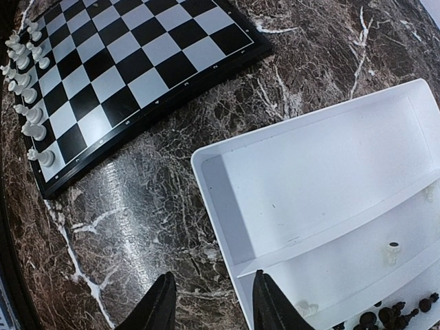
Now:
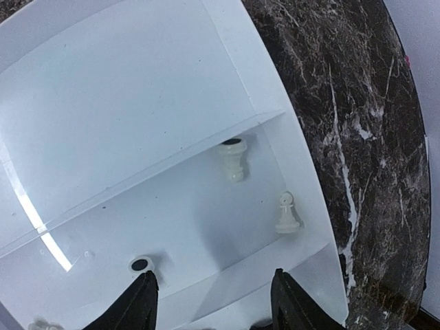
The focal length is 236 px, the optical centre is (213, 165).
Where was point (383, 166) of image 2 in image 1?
out of view
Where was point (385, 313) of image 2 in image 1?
out of view
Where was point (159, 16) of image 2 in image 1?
[400, 113]
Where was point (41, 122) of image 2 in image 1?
[352, 158]
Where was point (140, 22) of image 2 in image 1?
[393, 114]
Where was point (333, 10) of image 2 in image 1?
out of view
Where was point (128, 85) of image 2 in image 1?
[392, 148]
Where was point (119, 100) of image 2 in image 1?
[390, 155]
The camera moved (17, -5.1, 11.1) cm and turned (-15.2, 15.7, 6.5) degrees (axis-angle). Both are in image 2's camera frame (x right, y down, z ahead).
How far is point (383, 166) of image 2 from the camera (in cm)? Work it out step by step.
Match in image 1: out of view, so can't triangulate
Depth: about 16.6 cm
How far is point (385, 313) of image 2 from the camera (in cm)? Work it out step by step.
Match in image 1: out of view, so can't triangulate
Depth: about 20.7 cm
